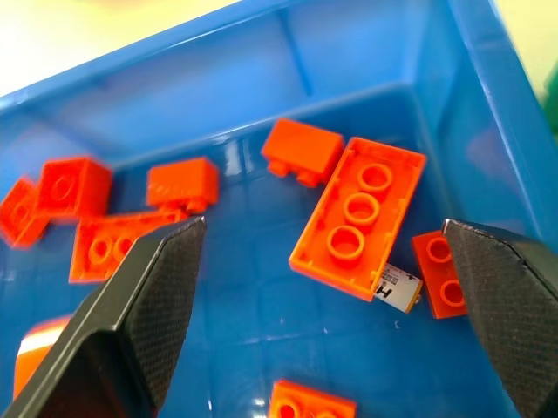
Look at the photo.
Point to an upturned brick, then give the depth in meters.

[357, 218], 0.130 m

